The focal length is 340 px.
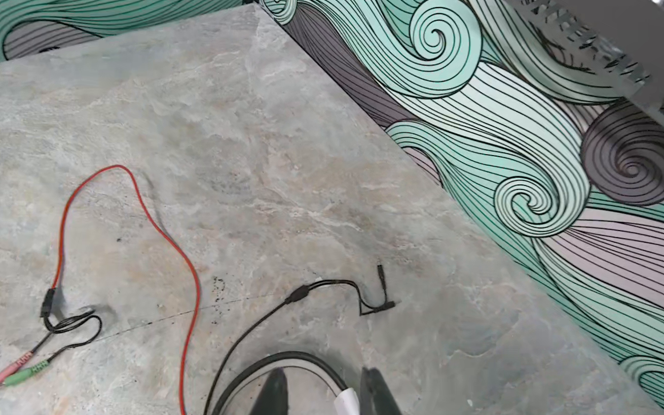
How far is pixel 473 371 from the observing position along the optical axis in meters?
0.502

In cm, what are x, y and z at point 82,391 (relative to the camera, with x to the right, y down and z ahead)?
(-26.0, 17.8, 35.8)

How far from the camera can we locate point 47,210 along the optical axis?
428mm

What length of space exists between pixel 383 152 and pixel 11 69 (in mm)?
624

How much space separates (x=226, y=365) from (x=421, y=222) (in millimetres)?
374

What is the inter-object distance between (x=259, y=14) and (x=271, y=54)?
0.127 meters

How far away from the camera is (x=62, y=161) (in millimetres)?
463

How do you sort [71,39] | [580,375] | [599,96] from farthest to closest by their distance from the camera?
[71,39] → [580,375] → [599,96]

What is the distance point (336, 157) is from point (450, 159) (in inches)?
8.49

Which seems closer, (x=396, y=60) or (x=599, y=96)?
(x=599, y=96)

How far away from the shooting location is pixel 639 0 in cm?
27.5

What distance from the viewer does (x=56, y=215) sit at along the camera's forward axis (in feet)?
1.407

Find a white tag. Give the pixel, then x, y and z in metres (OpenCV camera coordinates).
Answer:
(347,410), at (0.017, 0.202, 0.375)

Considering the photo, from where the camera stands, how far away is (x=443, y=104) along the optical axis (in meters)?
0.611

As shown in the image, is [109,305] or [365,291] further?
[365,291]

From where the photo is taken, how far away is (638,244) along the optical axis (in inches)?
19.85

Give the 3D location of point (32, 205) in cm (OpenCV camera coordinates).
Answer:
(-38.1, -0.3, 42.5)

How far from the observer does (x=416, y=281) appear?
1.790ft
